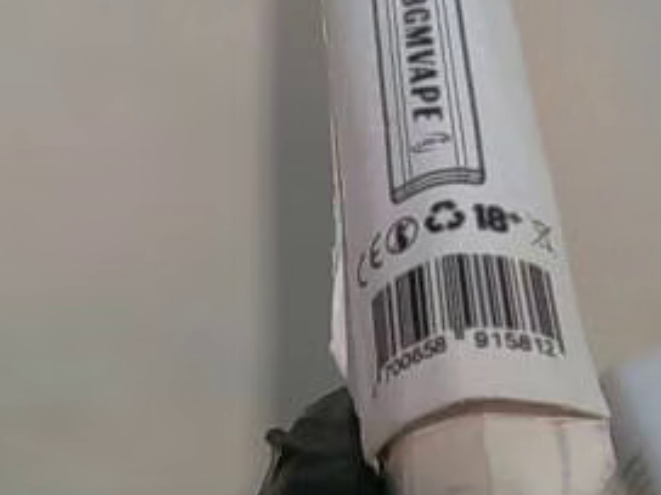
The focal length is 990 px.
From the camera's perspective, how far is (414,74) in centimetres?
10.4

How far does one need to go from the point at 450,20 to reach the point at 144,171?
0.065 m

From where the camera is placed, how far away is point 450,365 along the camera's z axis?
0.257 ft

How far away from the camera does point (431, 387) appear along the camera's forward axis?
3.05 inches

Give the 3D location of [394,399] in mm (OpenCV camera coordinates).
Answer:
(5, 13, 80)

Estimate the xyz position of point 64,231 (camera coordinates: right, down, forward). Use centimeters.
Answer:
(-4.0, -0.2, 14.7)

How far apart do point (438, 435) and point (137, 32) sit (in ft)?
0.392

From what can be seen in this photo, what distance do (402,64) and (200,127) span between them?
64 mm

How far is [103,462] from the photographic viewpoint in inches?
4.90

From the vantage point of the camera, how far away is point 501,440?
7.4 centimetres

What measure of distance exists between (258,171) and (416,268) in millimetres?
75

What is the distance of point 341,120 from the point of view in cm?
10.9

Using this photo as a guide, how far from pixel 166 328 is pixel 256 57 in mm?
58

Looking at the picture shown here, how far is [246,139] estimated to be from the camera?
6.40 inches

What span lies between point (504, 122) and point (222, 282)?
59mm

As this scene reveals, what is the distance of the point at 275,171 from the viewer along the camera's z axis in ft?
0.522

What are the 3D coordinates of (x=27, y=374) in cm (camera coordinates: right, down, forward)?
(-4.1, 1.8, 13.1)

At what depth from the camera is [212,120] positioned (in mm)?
164
